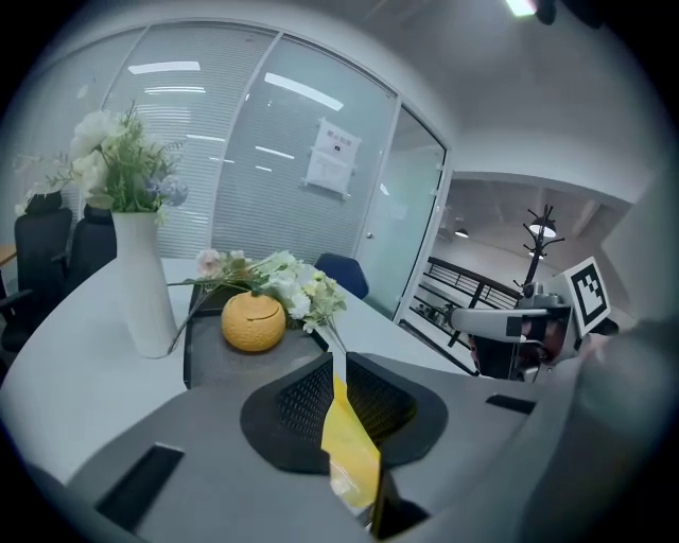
How far does the orange round jar at pixel [253, 321] lie from the point of view of this shot?
(1) 0.36 metres
(2) 0.19 metres
2
Give the 3D distance separating the orange round jar at pixel [253, 321] and point [260, 251].
(1) 0.22 metres
(2) 0.46 metres
(3) 0.95 metres
3
What depth does the camera see point [337, 327] at?
(1) 1.26 metres
(2) 0.43 metres
(3) 0.74 metres
(4) 0.25 metres
2
i need the depth for point [260, 251]
(1) 2.53 metres
(2) 1.61 metres
(3) 0.65 metres
(4) 1.02 metres
4
